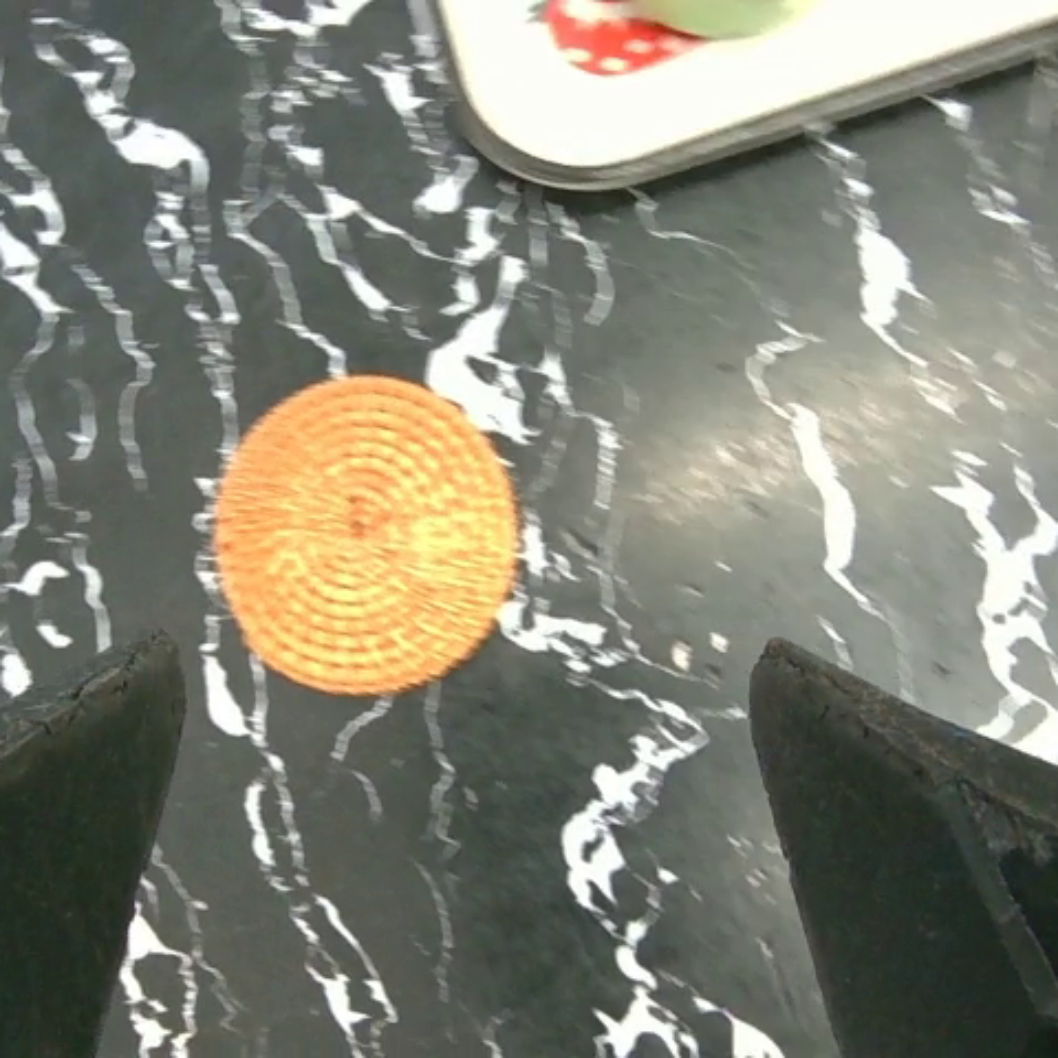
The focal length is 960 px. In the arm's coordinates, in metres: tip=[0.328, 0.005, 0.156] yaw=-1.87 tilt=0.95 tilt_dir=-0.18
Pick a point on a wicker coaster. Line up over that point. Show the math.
Wicker coaster: at (362, 494)
Spot straight below the gripper: (544, 628)
Gap right in the image ≈ -0.057 m
Gap up in the image ≈ 0.042 m
Image right, in the arm's axes = (cos(yaw), sin(yaw)) = (cos(-1.87), sin(-1.87)) = (-0.295, -0.956)
Image up, in the arm's axes = (-sin(yaw), cos(yaw)) = (0.956, -0.295)
Move = gap right × image right + gap up × image up = -0.057 × (-0.295, -0.956) + 0.042 × (0.956, -0.295) = (0.057, 0.042) m
Goal = tip + move = (0.328, 0.005) + (0.057, 0.042) = (0.385, 0.047) m
Length of the move = √(0.057² + 0.042²) = 0.071 m
Lined up already (within 0.02 m)? 0.071 ≥ 0.02, so no
